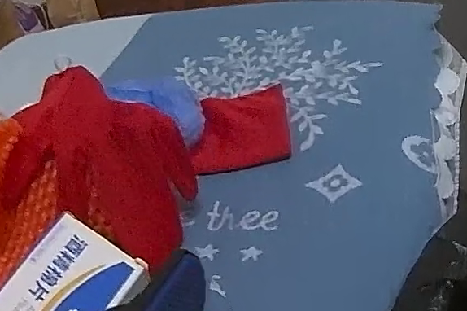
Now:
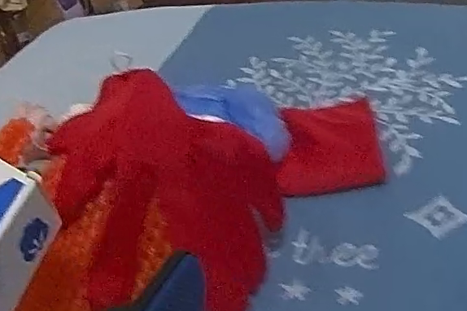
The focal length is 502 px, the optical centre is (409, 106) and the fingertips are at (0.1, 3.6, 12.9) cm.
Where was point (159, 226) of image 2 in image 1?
[91, 199]
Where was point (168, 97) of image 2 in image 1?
[96, 86]
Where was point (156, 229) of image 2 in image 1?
[89, 201]
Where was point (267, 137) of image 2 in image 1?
[183, 119]
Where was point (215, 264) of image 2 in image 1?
[136, 229]
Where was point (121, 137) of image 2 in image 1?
[58, 124]
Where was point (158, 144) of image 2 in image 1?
[88, 128]
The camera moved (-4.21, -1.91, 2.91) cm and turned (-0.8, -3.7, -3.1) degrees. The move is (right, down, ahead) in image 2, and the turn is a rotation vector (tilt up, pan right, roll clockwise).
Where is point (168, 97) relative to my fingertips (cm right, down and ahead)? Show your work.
In image 1: (96, 86)
Lens distortion: too large to triangulate
Depth by eye ≈ 23.1 cm
Right of the camera ≈ -12.1 cm
Down from the camera ≈ -0.5 cm
From the fingertips = (right, down, depth) - fingertips = (-12.1, -0.5, 23.1) - (0.1, 3.6, 12.9) = (-12.2, -4.1, 10.2) cm
Would closing now pinch that exact spot? no
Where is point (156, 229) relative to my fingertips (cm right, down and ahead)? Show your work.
In image 1: (89, 201)
Lens distortion: noticeable, but triangulation still works here
With the camera's turn undone = (89, 201) rotated by (0.8, 3.7, 3.1) degrees = (129, 174)
Shift in y = 174 - 229 = -55 px
Pixels from centre = 174 - 106 = 68 px
Depth = (focal length × move down - pixels from centre × move ahead) / shift = (502 × (-1.91) - 68 × 2.91) / (-55) = (-958.82 - 197.88) / (-55) = -1156.7 / (-55) = 21.0 cm
Right of the camera ≈ -11.9 cm
Down from the camera ≈ 5.8 cm
From the fingertips = (right, down, depth) - fingertips = (-11.9, 5.8, 21.0) - (0.1, 3.6, 12.9) = (-12.0, 2.2, 8.1) cm
Would closing now pinch that exact spot? no
